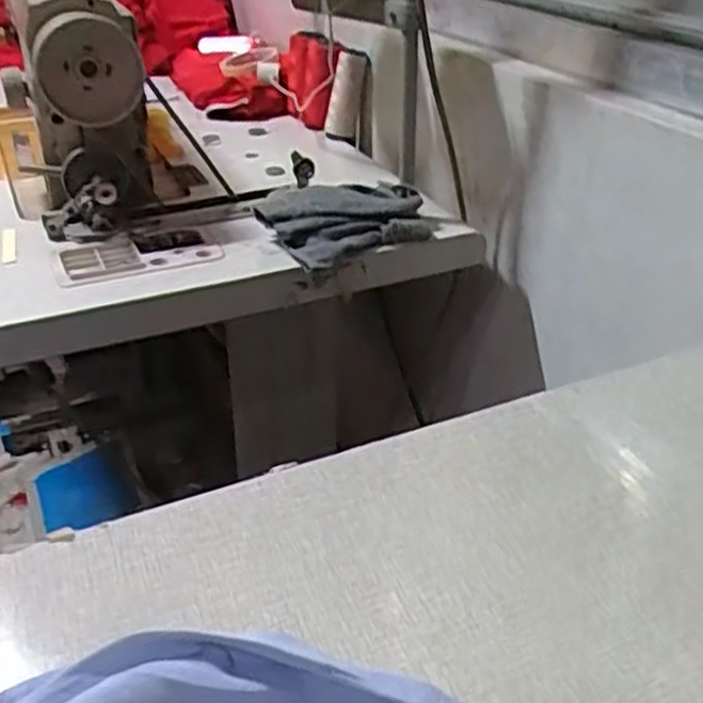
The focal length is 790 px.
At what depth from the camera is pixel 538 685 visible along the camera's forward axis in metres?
0.369

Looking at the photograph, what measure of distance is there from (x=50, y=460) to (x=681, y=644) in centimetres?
138.3

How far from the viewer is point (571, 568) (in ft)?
1.417

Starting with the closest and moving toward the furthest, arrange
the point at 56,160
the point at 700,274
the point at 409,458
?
1. the point at 409,458
2. the point at 700,274
3. the point at 56,160

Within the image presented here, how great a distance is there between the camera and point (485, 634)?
39.4cm

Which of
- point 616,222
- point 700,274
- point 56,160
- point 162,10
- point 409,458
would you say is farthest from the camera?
point 162,10

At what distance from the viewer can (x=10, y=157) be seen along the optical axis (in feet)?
3.203

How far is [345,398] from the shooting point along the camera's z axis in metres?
1.001

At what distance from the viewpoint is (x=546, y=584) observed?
1.379ft

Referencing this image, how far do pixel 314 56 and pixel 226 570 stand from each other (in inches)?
32.23

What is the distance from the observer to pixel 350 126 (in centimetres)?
110.4

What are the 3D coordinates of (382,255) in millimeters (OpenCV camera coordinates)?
(30, -93, 765)

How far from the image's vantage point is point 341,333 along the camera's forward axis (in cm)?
93.9

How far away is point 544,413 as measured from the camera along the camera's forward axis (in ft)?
1.795

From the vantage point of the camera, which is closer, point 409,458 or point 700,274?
point 409,458

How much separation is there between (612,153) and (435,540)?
414mm

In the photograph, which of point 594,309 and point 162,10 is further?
point 162,10

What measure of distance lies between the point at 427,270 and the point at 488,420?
276 mm

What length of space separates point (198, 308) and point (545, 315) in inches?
14.27

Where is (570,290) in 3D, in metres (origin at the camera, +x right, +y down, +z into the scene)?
(0.221, -0.062, 0.800)

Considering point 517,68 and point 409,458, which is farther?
point 517,68

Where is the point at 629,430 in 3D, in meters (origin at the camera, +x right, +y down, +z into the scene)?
(0.187, 0.053, 0.533)

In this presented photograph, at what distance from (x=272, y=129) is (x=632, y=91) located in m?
0.520
